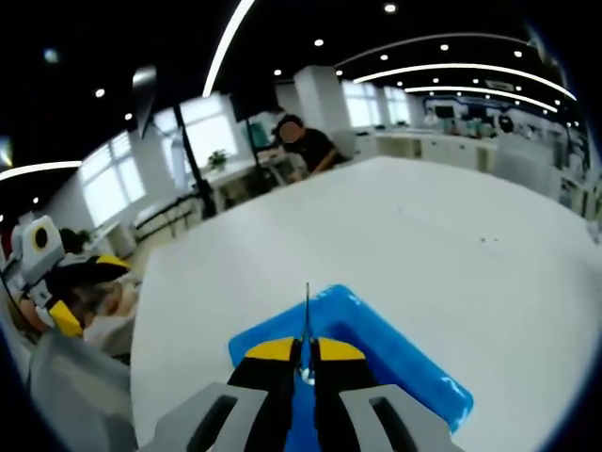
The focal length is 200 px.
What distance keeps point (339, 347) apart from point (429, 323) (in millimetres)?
159

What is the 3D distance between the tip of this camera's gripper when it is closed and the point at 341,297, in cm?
7.1

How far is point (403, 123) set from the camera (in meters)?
3.94

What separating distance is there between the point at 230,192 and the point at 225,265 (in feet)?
8.23

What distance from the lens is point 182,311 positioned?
0.28m

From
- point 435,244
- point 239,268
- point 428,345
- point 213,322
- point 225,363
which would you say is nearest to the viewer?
point 428,345

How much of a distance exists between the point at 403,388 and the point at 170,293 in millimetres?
405

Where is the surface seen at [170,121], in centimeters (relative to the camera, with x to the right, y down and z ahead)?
(-254.6, -227.3, 268.1)

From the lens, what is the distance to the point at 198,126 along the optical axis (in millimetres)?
3004

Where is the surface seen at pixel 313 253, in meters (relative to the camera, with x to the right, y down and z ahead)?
(0.017, 0.023, 0.348)

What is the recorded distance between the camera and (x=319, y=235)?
39.6 centimetres

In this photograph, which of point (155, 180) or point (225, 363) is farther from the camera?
point (155, 180)

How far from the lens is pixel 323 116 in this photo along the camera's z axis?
122.16 inches

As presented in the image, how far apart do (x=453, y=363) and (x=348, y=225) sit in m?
0.33

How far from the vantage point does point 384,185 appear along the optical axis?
0.58 metres

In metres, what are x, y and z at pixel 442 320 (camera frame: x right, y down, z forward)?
(0.160, 0.092, 0.176)

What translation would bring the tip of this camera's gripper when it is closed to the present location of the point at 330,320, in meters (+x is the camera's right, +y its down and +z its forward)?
(0.025, 0.024, 0.076)

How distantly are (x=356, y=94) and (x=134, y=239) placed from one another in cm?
615.5

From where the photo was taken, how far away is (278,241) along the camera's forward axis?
1.343 feet

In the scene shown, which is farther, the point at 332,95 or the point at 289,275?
the point at 332,95

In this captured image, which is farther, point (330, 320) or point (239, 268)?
point (239, 268)

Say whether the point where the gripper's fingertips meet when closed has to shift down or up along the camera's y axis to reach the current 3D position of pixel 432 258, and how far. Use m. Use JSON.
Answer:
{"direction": "up", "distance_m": 0.034}

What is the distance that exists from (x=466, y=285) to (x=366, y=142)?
2919 millimetres

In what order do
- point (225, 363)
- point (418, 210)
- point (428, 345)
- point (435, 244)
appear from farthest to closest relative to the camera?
point (418, 210), point (435, 244), point (225, 363), point (428, 345)

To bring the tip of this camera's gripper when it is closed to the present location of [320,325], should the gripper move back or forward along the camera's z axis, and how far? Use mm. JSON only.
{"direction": "forward", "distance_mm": 72}

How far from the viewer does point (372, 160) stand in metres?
0.94

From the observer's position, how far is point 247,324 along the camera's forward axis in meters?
0.24
